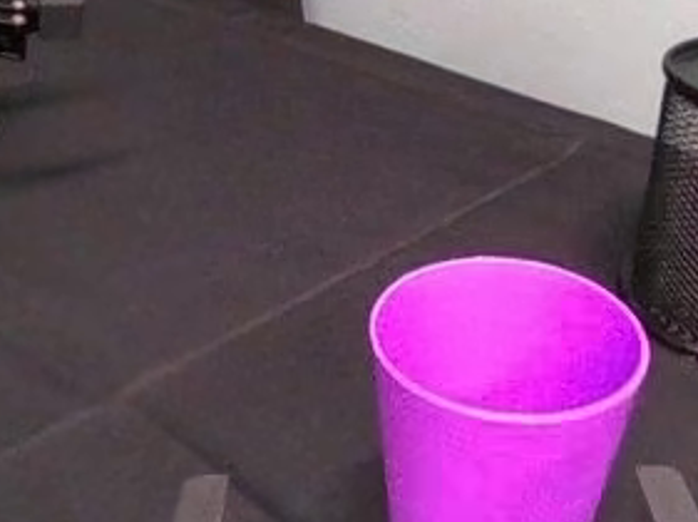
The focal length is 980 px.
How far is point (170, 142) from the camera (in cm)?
50.5
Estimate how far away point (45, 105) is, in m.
0.55
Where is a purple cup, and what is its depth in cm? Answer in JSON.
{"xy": [507, 361], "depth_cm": 26.0}
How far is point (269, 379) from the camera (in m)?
0.33
